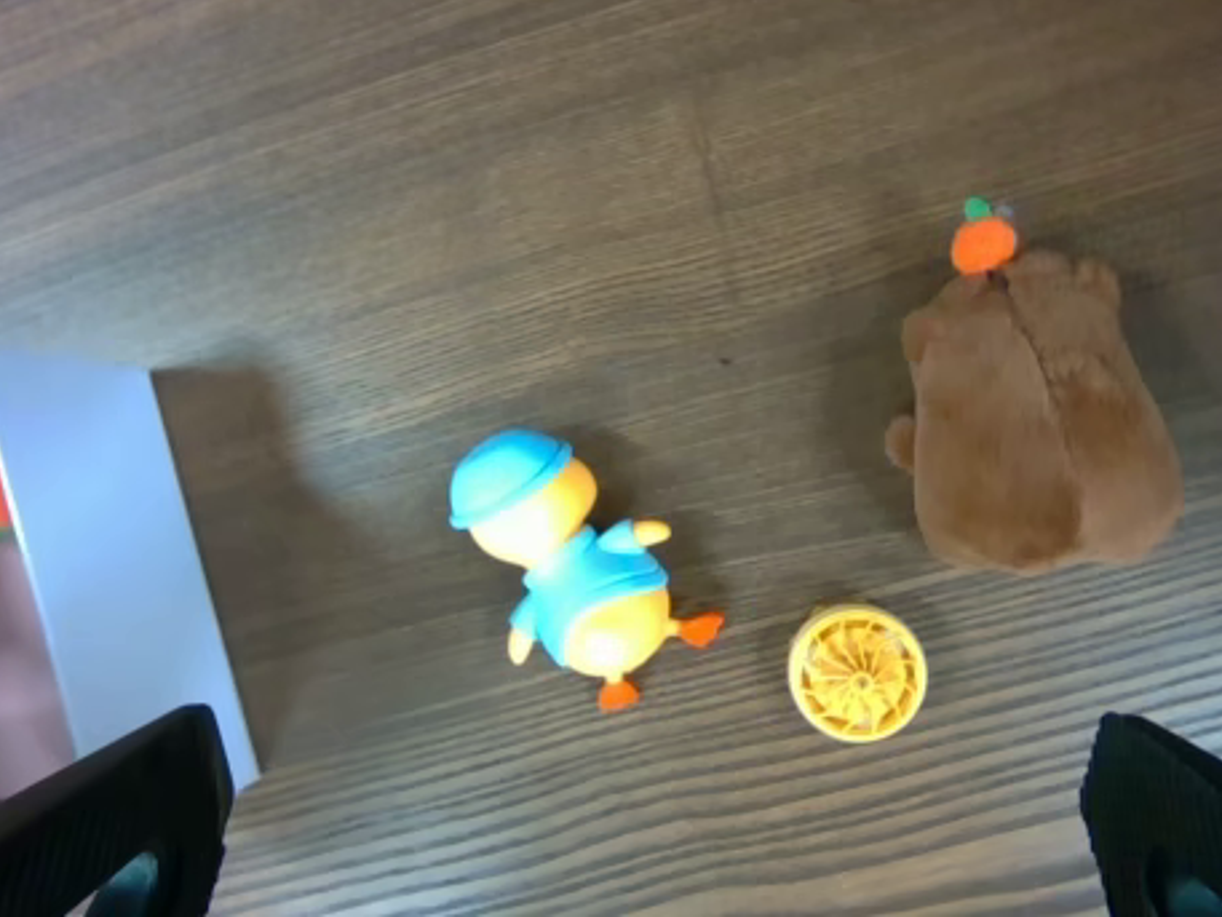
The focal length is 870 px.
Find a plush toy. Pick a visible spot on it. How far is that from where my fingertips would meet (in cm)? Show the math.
Where the fingertips would meet: at (661, 751), depth ≈ 9.5 cm
Plush toy: at (1030, 445), depth ≈ 26.4 cm
Forward = object depth - fingertip depth = 26.4 - 9.5 = 16.9 cm
Right of the fingertips ≈ 11.3 cm
Down from the fingertips ≈ -3.1 cm
Total distance = √(forward² + right² + down²) = √(16.9² + 11.3² + (-3.1)²) = 20.6 cm
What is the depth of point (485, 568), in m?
0.368
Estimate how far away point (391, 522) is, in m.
0.374
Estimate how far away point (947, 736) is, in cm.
34.4
